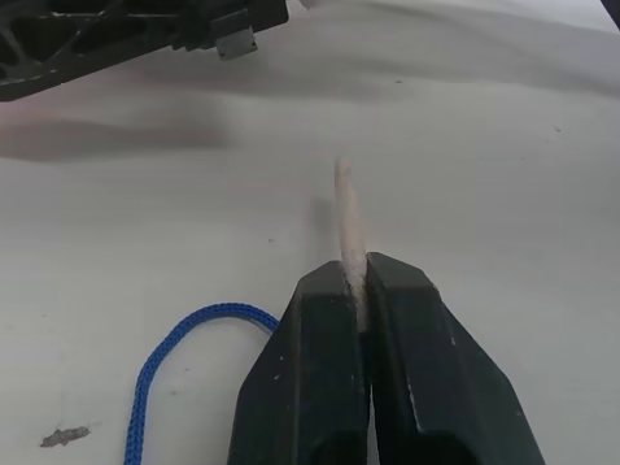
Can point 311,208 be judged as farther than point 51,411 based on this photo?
Yes

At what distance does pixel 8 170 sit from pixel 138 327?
2.28 inches

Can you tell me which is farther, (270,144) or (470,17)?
(470,17)

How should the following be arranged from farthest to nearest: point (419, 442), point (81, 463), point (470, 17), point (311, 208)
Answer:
1. point (470, 17)
2. point (311, 208)
3. point (81, 463)
4. point (419, 442)

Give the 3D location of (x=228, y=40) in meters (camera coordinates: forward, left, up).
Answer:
(0.119, 0.019, 0.045)

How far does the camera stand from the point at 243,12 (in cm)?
11.6

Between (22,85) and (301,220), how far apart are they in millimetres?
70

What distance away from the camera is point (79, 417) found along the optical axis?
9.1 centimetres

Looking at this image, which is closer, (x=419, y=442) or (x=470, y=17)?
(x=419, y=442)

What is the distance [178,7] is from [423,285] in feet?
0.263

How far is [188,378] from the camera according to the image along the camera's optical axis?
0.096m

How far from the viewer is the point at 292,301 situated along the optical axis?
0.079m

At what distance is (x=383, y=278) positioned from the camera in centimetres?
8.0

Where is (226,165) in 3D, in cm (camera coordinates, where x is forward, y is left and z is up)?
(13.4, 2.2, 1.7)

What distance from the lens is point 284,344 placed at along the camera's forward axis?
0.071 metres

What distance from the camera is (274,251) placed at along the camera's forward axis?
11.6cm

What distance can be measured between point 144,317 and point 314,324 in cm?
4.7

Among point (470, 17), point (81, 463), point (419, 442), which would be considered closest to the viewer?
point (419, 442)

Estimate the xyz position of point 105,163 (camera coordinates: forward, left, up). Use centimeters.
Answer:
(13.0, 5.2, 1.8)

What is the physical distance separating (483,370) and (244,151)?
0.298 ft

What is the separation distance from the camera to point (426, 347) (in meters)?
0.068

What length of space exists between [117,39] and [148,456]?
0.278ft

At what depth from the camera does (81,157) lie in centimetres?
13.1
